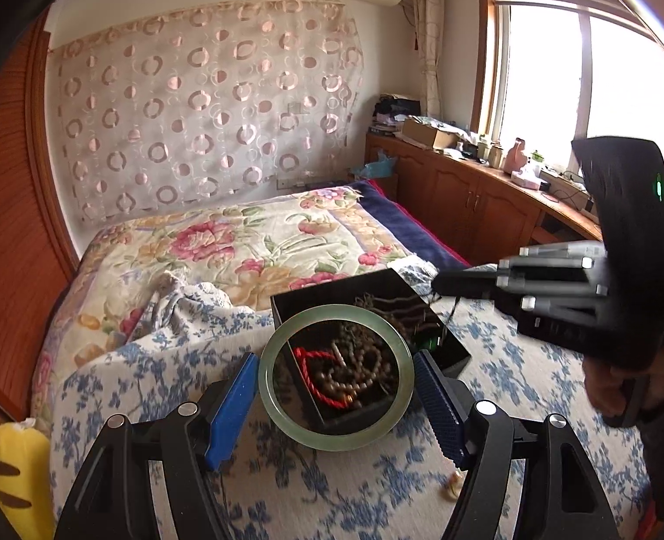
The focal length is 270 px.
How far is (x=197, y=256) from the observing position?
871 millimetres

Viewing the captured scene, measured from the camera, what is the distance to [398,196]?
188.4cm

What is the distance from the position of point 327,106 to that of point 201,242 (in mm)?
1435

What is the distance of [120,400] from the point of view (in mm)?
178

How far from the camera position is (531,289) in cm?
11.2

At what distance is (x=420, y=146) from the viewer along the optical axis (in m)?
1.553

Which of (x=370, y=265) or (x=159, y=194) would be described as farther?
(x=159, y=194)

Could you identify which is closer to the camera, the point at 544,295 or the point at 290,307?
the point at 544,295

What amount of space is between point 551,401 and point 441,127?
168.1 centimetres

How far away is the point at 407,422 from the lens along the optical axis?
0.631 ft

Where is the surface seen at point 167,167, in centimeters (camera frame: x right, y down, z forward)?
(-112.8, -71.9, 150.1)

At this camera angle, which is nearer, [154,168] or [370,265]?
[370,265]

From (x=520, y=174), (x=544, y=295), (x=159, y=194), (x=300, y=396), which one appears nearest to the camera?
(x=544, y=295)

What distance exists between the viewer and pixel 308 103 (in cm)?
168.0

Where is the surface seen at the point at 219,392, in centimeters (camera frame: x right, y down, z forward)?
(-3.9, 4.1, 8.0)

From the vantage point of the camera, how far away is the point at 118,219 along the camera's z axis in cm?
149.0

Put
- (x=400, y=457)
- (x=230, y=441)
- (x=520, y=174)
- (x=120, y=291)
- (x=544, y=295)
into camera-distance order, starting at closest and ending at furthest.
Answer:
(x=230, y=441) < (x=544, y=295) < (x=400, y=457) < (x=120, y=291) < (x=520, y=174)

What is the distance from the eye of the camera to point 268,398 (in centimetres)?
10.4

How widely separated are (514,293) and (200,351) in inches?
10.57

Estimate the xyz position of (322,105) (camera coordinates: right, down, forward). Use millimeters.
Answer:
(-72, -1215, 1723)

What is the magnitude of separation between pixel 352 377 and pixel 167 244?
3.290 ft

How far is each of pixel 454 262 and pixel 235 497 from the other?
93.0cm

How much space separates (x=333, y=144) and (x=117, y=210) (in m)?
1.708
